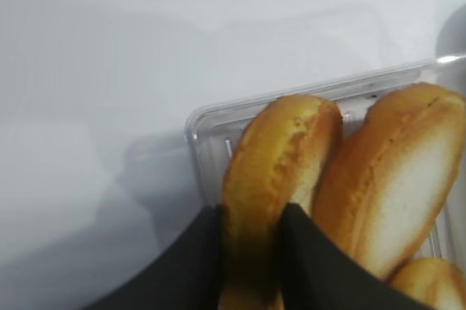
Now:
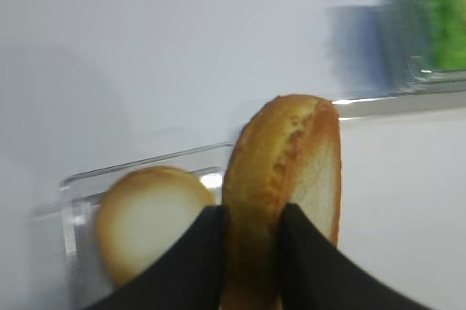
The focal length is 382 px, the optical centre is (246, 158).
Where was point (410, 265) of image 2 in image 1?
out of view
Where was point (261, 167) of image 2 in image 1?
moved
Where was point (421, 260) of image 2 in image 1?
out of view
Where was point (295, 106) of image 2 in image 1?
moved
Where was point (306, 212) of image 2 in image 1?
moved
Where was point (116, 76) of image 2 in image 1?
out of view
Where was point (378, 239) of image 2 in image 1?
out of view
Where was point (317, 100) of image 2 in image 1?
moved
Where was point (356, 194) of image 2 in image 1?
out of view
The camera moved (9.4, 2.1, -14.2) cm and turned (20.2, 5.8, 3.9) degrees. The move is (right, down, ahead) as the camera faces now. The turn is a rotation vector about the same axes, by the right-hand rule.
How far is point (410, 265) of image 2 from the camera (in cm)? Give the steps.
Match in image 1: out of view, so can't triangulate
Depth by eye ≈ 36.2 cm
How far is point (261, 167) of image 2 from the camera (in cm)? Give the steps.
Match in image 1: it moved, so can't triangulate
Depth by eye ≈ 11.8 cm
